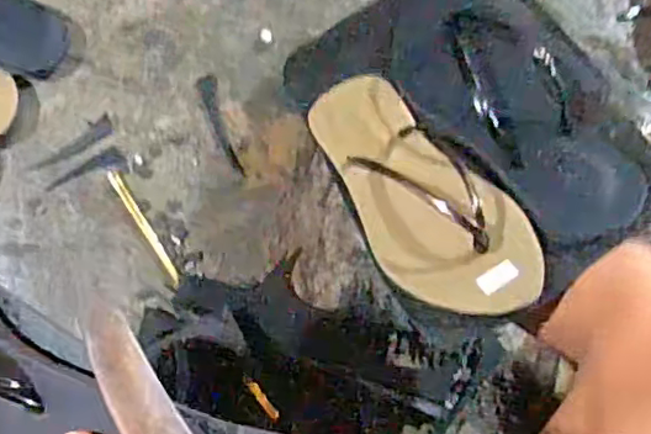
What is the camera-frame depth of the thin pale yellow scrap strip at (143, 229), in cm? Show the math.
Edges: (110, 170), (179, 286)
Actual size across the view ≈ 12.2 cm
Apparent size = √((179 − 110)² + (286 − 170)²) = 135 px
Focal length ≈ 710 px
Depth = focal length × actual size ÷ apparent size = 710 × 12.2 ÷ 135 = 64.2 cm
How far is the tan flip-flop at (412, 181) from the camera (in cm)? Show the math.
Edges: (311, 104), (528, 311)
Actual size across the view ≈ 20.7 cm
Apparent size = √((528 − 311)² + (311 − 104)²) = 300 px
Depth = focal length × actual size ÷ apparent size = 710 × 20.7 ÷ 300 = 49.0 cm
